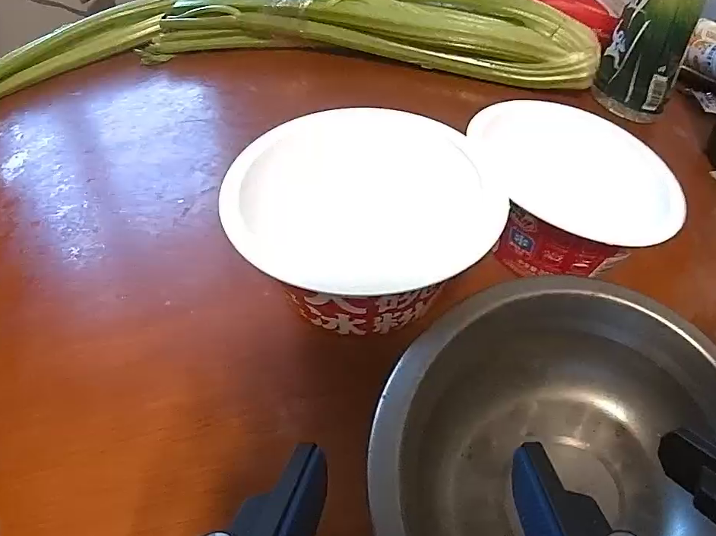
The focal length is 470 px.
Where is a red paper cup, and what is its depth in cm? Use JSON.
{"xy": [345, 315], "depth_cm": 16.7}
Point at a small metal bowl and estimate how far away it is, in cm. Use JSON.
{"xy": [590, 370], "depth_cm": 16.3}
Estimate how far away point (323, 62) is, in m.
0.329
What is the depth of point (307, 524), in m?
0.096
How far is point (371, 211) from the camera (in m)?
0.165
